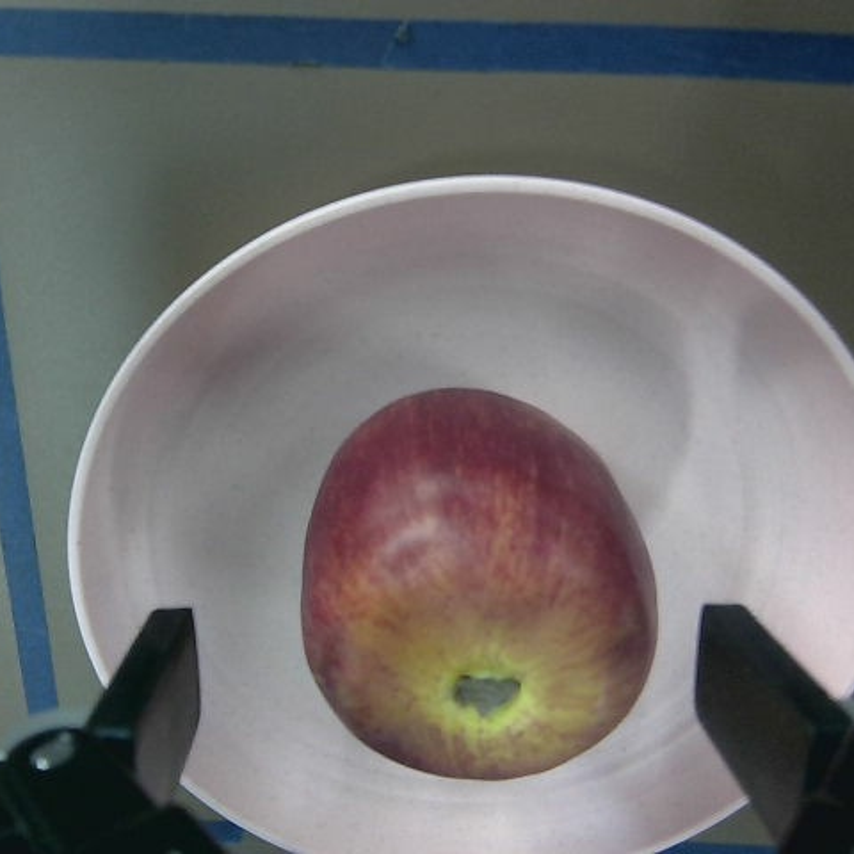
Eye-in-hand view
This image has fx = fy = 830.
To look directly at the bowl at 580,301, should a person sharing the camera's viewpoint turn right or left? Right.
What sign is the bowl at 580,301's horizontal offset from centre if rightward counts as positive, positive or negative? Positive.
